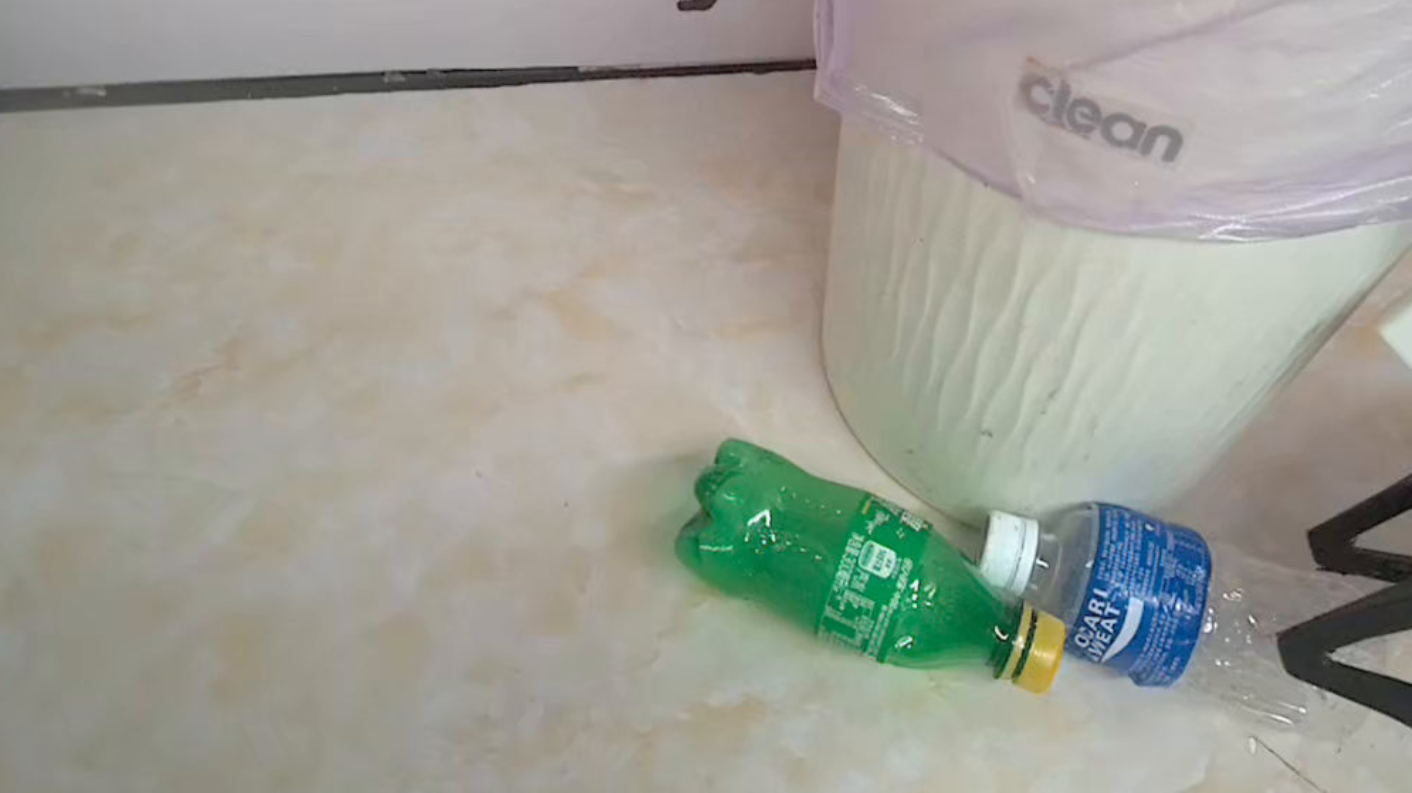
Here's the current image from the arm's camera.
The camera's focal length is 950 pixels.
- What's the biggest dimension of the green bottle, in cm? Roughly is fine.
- Approx. 16cm.
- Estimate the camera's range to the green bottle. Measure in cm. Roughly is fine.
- Approx. 38cm.
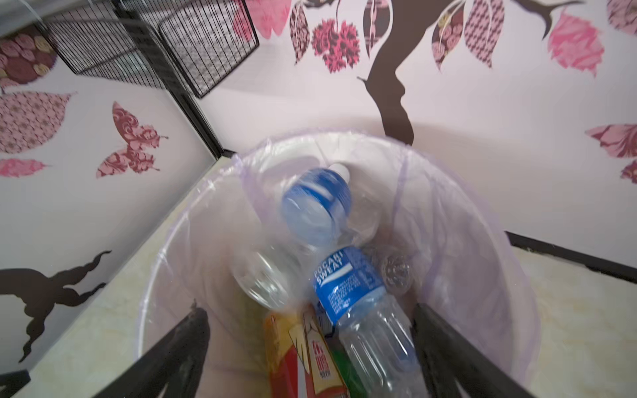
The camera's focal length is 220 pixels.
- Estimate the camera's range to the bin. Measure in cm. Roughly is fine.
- Approx. 16cm.
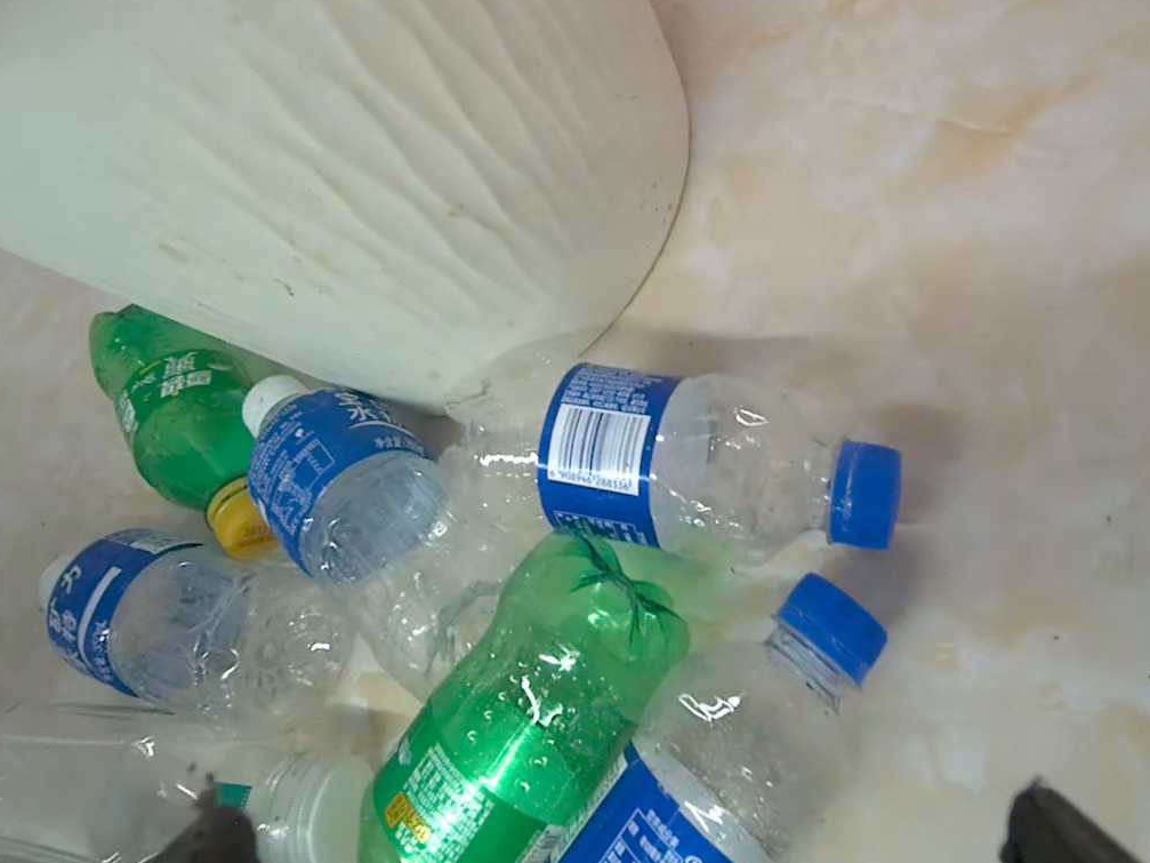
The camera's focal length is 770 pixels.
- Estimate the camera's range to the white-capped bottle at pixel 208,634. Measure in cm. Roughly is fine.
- Approx. 29cm.
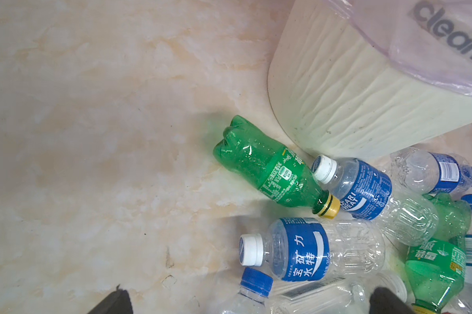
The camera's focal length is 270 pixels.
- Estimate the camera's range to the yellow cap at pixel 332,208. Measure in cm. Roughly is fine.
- Approx. 31cm.
